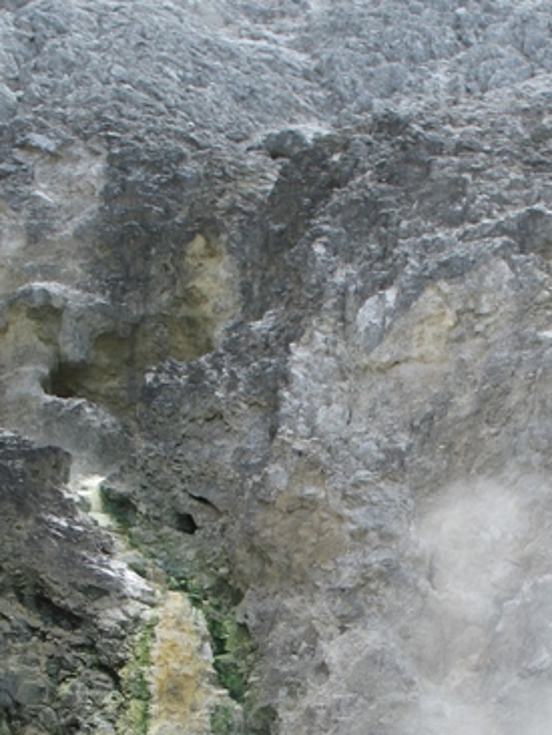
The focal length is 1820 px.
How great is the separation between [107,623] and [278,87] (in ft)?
36.5

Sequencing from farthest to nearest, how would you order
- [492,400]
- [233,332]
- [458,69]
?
[458,69] > [233,332] > [492,400]

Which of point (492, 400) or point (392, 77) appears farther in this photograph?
point (392, 77)

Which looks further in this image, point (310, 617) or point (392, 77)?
point (392, 77)

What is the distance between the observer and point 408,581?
17.2 meters

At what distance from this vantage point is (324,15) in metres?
29.4

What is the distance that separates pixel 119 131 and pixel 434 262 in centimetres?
685

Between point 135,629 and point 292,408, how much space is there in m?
2.88

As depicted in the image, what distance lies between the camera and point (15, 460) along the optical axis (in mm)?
19299

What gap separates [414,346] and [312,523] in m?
2.22

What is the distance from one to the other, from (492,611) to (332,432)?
352 cm

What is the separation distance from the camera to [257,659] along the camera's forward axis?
18.5 m

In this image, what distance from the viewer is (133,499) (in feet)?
67.3

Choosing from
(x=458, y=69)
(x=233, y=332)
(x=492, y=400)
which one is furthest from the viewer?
(x=458, y=69)

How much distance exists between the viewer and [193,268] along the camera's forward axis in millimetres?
22723

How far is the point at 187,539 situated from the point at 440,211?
4697 millimetres

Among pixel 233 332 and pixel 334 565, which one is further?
pixel 233 332

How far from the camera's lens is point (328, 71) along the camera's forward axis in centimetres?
2797

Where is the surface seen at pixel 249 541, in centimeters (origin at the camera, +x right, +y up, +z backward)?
(-28, -183, -1913)

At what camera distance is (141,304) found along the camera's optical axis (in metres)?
22.8

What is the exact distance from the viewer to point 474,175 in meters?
21.1

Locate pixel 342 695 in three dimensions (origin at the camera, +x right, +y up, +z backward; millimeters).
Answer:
(608, -3045, -16724)

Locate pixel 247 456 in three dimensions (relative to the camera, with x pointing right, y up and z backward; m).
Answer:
(-0.31, -0.98, -19.97)
